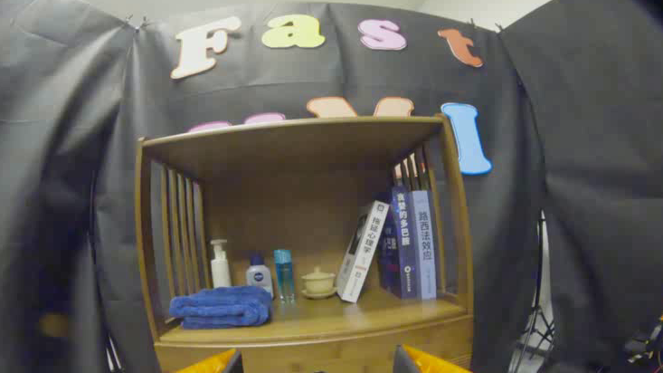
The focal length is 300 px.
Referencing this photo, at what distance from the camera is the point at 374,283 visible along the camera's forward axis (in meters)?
0.760

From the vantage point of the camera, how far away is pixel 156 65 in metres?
0.913

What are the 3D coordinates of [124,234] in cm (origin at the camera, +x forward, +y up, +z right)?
(71.5, -13.1, -61.2)

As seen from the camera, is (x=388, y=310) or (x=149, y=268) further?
(x=388, y=310)

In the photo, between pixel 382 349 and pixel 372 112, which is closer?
pixel 382 349

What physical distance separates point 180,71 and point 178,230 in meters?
0.724

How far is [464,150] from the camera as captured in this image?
972 mm

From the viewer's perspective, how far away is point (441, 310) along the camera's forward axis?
464mm

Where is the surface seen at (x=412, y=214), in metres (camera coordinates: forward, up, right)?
(0.616, -0.063, 0.172)

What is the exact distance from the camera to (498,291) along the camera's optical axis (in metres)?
0.920

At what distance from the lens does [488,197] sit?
3.113 feet

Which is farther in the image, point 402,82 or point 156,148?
point 402,82

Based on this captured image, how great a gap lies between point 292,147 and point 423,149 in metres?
0.279

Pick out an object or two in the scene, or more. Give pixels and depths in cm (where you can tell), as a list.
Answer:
- pale lidded cup (318, 282): 65.6 cm
- folded blue towel (222, 307): 44.9 cm
- leaning white book (363, 251): 62.7 cm
- clear blue bottle (283, 272)
- drawer (278, 365): 37.6 cm
- desk (367, 314): 49.6 cm

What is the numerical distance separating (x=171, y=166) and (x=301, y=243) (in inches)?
16.18

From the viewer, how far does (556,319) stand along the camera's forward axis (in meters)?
0.898

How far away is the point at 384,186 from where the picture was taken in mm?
860

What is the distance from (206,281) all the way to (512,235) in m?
1.041
